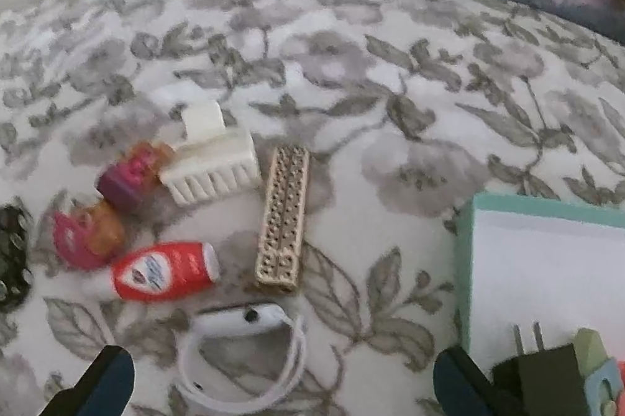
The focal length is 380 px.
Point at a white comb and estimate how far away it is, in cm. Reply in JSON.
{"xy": [215, 163], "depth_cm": 19.1}
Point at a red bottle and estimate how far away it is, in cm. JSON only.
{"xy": [163, 272], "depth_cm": 18.0}
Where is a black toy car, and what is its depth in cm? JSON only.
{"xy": [8, 278], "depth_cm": 19.1}
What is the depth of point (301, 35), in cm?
27.3
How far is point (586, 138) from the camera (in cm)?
21.2
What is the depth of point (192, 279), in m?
0.18
